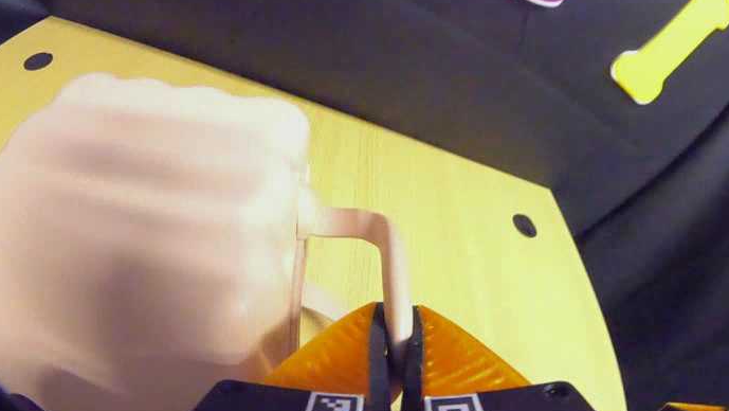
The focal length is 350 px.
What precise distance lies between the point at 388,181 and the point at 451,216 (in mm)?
109

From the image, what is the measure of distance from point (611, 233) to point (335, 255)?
83.1cm

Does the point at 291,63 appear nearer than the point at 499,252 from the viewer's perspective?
Yes

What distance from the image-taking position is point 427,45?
1.178 feet

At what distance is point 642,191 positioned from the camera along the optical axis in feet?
2.202

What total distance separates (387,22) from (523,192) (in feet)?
1.474

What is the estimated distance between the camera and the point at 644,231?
0.699m

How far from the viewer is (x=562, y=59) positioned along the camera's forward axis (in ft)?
1.165

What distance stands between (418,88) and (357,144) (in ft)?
0.421

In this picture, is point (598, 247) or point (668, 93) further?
point (598, 247)

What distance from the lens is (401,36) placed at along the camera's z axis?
35.0cm

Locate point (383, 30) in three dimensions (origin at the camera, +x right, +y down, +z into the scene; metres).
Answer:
(0.018, -0.229, 0.343)

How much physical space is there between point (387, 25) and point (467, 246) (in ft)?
1.136

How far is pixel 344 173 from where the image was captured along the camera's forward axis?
0.444m

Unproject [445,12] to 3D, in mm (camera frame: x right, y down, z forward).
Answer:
(89, -246, 316)

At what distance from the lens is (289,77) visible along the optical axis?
16.45 inches

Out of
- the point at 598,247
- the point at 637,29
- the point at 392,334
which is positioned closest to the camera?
the point at 392,334

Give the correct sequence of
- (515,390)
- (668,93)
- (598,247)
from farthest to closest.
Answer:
(598,247), (668,93), (515,390)

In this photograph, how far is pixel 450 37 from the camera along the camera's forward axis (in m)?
0.347

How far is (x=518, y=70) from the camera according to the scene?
1.241 feet

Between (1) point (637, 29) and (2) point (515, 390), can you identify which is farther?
(1) point (637, 29)

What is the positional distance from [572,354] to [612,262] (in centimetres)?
55.4

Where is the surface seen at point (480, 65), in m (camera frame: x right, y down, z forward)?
(0.148, -0.201, 0.380)
